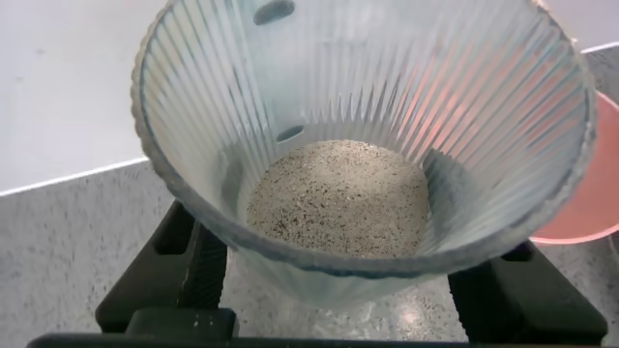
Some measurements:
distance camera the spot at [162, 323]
Somewhere near 5.9 cm.
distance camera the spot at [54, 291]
Somewhere near 29.7 cm.
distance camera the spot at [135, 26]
Somewhere near 22.9 cm.
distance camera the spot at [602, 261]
Somewhere near 24.3 cm.
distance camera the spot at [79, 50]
Somewhere near 23.7 cm.
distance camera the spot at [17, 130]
Somewhere near 28.9 cm.
